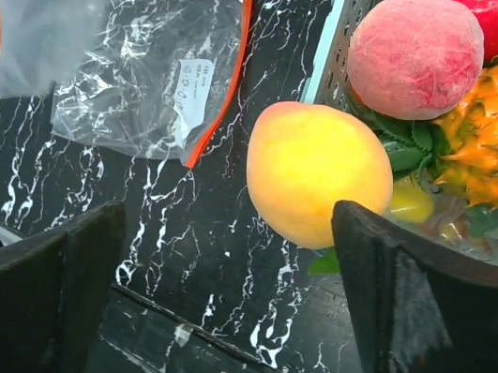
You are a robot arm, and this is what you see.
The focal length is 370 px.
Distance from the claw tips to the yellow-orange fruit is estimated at 5.4 cm.
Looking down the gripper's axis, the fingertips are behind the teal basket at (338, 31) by 16.3 cm.
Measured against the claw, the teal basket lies right.
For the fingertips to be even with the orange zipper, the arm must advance 29.0 cm.
